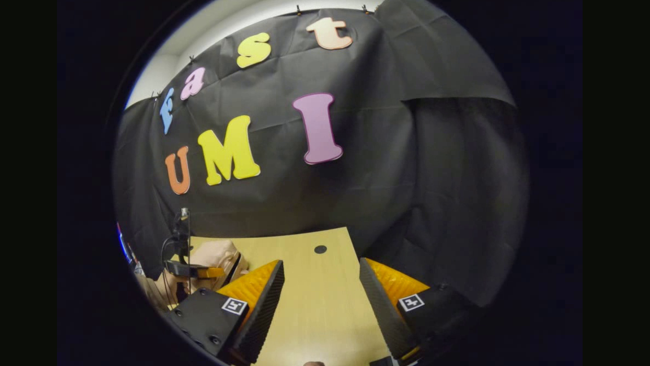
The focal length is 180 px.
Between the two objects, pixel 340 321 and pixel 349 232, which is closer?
pixel 340 321

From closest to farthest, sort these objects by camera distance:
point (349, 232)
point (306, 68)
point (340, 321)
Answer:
point (340, 321), point (306, 68), point (349, 232)

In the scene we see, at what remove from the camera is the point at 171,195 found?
2.679 ft

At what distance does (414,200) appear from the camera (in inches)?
33.99

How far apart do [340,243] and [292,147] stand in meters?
0.529

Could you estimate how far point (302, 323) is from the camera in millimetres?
369

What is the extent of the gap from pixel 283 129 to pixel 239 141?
21.5cm

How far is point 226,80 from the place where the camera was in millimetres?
648

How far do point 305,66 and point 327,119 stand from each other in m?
0.316

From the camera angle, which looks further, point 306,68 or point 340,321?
point 306,68

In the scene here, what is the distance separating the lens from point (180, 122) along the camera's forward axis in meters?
0.692

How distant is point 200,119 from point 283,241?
83.6 centimetres

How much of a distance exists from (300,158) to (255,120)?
28.5cm

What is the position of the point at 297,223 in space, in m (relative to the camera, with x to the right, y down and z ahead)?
(-0.138, 0.224, 0.865)

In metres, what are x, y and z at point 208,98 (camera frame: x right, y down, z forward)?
(-0.573, -0.503, 0.674)

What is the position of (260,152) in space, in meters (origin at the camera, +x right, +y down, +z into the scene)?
(-0.285, -0.161, 0.758)

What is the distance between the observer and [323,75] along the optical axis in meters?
0.666

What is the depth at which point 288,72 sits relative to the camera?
0.656 meters

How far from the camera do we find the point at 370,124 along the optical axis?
0.751 metres

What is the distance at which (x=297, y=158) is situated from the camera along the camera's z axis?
2.513ft

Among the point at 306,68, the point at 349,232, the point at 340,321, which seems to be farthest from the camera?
the point at 349,232

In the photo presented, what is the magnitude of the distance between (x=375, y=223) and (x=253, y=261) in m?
0.638

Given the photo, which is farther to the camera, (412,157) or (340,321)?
(412,157)
